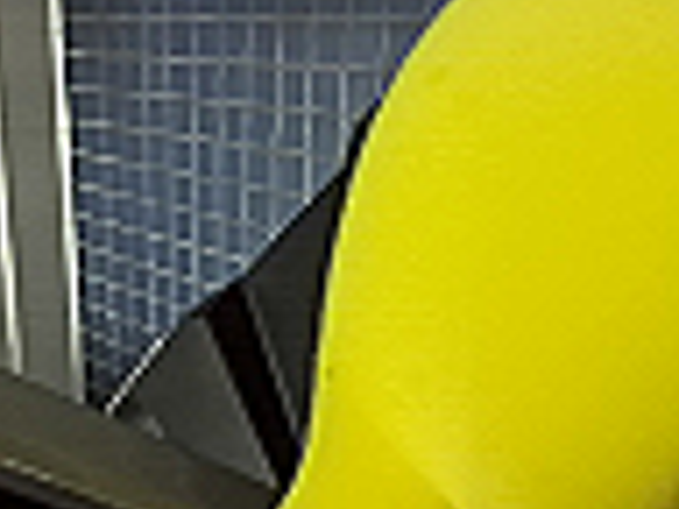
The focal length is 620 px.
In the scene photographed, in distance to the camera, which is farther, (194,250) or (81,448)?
(194,250)

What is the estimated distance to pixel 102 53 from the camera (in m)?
1.043

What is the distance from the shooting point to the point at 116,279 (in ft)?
3.701

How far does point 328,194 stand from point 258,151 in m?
0.386

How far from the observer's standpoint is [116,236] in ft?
3.627

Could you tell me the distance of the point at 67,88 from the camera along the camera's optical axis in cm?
112.4

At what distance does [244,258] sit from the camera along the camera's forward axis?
0.906m

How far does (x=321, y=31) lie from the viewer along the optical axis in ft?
2.477

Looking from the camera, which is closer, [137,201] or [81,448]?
[81,448]

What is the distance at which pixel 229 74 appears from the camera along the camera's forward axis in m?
0.867

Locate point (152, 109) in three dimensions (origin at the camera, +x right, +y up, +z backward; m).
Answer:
(-0.278, 0.218, -0.987)

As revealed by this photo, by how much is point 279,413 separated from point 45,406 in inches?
10.62

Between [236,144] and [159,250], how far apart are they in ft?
0.852

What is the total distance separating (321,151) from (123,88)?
414 mm

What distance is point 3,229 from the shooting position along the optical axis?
110.5 centimetres

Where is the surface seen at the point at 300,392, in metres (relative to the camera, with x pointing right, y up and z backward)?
(-0.030, -0.112, -0.503)

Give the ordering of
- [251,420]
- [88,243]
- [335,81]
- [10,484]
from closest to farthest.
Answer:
[10,484] < [251,420] < [335,81] < [88,243]
